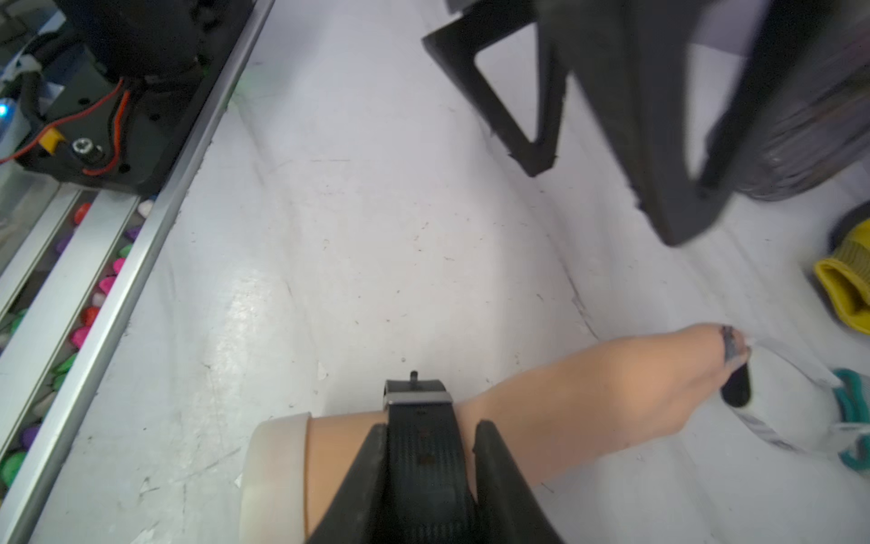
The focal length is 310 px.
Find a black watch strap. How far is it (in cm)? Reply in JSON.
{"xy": [427, 493], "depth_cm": 6.7}
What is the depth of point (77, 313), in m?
0.158
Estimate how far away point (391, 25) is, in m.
0.302
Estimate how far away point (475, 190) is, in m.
0.242
